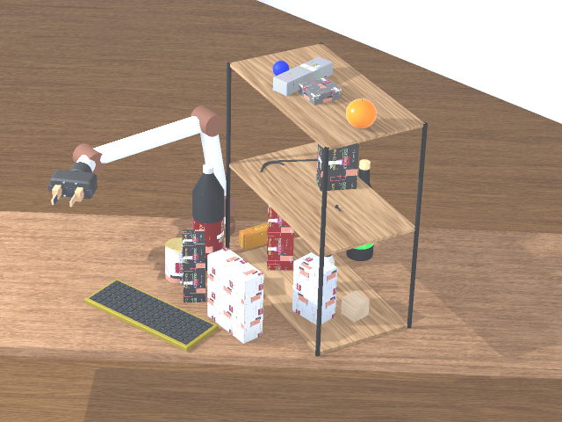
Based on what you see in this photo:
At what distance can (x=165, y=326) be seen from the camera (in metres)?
4.187

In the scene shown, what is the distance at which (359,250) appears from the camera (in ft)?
14.740

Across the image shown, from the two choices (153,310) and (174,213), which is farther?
(174,213)

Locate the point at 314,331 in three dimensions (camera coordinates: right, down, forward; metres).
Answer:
(0.089, 0.319, 4.198)

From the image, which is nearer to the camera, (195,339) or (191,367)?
(195,339)

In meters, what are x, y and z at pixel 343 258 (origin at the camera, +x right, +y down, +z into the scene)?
(0.179, 0.134, 4.525)

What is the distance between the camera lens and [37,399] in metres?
5.359

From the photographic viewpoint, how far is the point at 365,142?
696.1cm

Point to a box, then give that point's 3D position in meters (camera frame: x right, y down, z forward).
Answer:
(309, 288), at (0.075, 0.205, 4.190)

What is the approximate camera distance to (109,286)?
4.344 m

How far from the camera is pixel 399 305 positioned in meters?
4.327

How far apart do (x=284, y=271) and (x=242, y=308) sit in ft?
1.198

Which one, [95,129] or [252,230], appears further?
[95,129]

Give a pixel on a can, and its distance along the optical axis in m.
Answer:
(174, 260), 4.348 m

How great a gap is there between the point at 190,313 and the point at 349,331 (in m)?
0.427

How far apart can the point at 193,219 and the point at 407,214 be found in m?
2.194

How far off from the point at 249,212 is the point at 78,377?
125.7cm

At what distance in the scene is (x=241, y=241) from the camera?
4553 mm

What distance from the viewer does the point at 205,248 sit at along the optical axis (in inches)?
166.49
